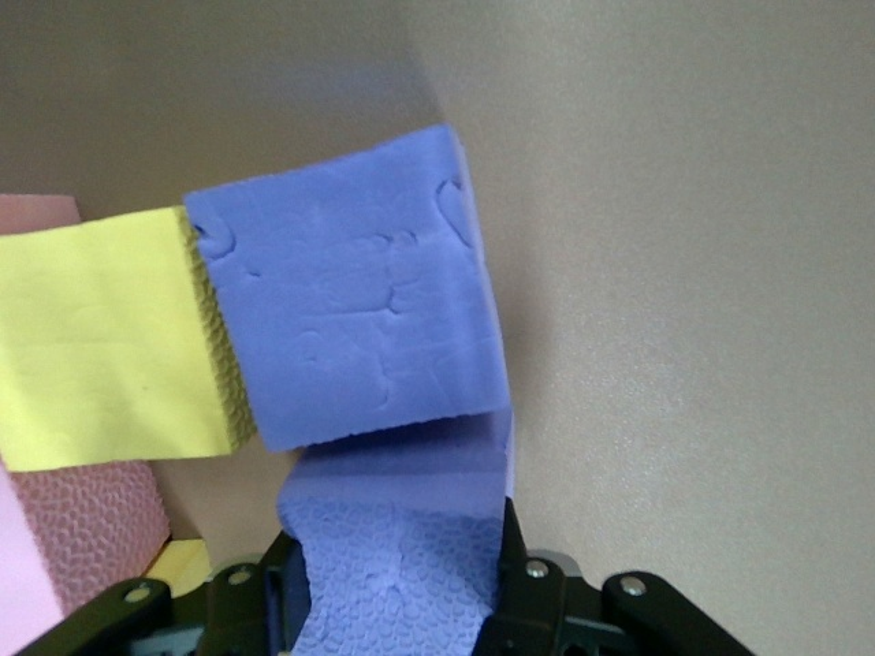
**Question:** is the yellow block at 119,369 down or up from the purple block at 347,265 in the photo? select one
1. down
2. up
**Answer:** 1. down

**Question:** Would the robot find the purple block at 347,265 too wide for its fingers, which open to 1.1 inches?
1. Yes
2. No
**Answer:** 1. Yes

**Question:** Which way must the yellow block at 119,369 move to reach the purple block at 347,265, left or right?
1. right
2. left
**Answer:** 1. right

